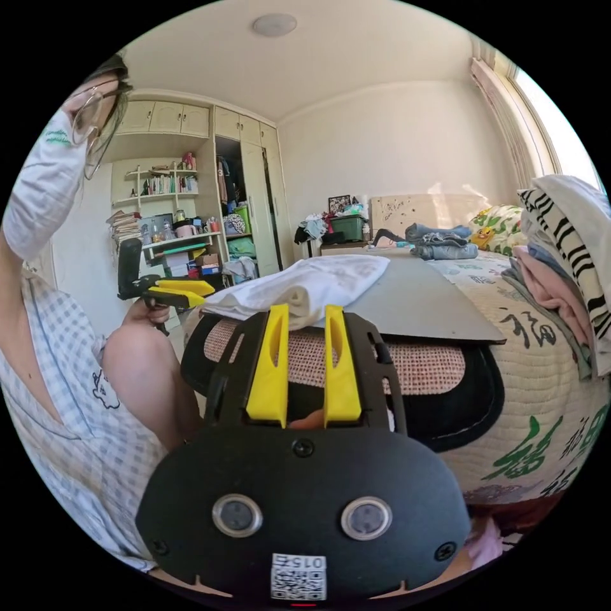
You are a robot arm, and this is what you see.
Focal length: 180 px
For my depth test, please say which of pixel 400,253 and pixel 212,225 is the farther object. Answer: pixel 212,225
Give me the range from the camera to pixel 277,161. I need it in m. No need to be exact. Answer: 2.5 m
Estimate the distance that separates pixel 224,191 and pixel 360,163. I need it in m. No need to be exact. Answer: 2.0 m
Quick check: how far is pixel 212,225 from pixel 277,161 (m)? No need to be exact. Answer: 1.8 m
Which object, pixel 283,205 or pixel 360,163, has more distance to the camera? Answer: pixel 283,205
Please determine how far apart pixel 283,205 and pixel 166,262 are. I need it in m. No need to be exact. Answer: 2.1 m
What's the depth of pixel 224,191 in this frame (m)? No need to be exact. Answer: 2.0 m
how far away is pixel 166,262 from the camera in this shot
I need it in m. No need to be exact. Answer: 1.8 m
